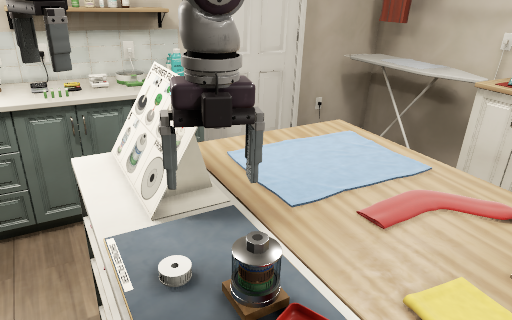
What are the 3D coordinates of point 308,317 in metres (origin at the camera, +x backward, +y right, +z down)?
(-0.576, 0.079, 0.238)

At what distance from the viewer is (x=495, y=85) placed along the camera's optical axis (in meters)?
2.27

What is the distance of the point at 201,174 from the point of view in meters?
0.94

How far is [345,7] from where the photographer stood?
3340 millimetres

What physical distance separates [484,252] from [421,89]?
286.4cm

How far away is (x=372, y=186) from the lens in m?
1.01

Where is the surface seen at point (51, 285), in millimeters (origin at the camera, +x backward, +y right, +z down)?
(-1883, -1009, 619)

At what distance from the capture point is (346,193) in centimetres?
97.4

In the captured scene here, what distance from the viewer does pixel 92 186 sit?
0.96 meters

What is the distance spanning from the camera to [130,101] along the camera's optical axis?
220.9 centimetres

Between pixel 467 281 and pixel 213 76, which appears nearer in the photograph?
pixel 213 76

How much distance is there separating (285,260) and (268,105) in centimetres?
256.3

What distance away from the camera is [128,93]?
7.187 ft

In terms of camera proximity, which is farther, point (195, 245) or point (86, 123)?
point (86, 123)

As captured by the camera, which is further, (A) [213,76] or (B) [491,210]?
(B) [491,210]

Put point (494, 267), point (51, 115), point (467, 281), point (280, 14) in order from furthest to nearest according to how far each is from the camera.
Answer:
point (280, 14) > point (51, 115) > point (494, 267) > point (467, 281)

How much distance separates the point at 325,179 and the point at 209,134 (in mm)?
2065

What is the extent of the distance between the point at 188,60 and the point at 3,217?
7.146 feet

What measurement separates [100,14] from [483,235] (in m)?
2.42

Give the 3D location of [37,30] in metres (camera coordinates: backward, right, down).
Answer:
(-2.276, -1.303, -0.772)

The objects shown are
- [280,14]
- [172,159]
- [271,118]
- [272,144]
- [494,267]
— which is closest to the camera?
[172,159]

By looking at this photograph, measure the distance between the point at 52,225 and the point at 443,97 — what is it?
305.8 centimetres

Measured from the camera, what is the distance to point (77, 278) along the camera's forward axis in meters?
1.93
